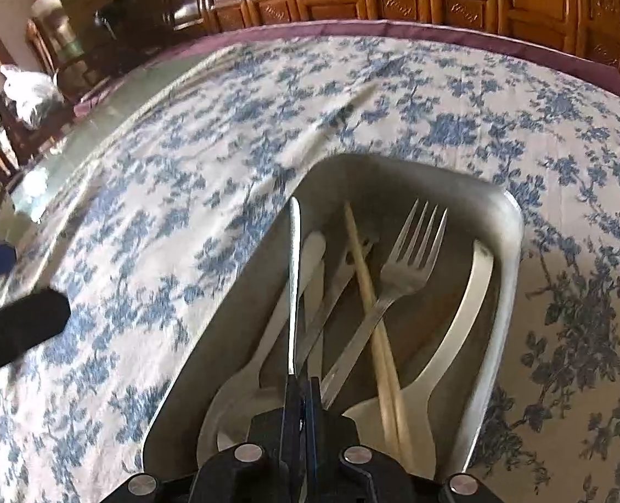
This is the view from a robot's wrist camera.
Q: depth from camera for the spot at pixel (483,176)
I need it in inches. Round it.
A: 10 inches.
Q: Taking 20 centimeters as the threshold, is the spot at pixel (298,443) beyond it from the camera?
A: no
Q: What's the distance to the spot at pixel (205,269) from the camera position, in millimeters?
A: It's roughly 234 millimeters from the lens.
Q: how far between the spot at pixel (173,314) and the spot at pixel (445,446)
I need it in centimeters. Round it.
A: Just about 19 centimeters.
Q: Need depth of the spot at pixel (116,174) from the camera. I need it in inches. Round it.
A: It's roughly 14 inches from the lens.
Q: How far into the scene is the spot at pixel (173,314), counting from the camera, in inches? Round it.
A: About 9 inches from the camera.
